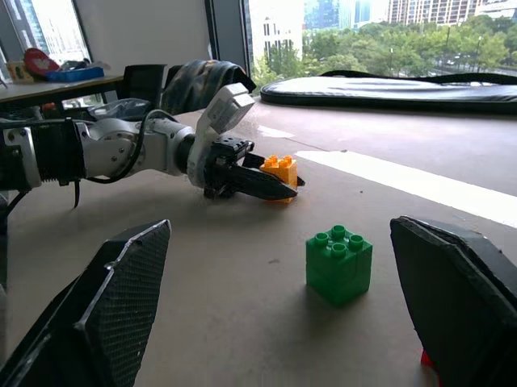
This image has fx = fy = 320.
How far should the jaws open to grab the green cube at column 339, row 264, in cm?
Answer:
4.3 centimeters
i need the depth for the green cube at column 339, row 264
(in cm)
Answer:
19.3 centimeters
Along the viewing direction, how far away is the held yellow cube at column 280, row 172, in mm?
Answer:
331 millimeters
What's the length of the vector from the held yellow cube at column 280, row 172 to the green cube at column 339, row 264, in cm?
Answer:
15.4 centimeters
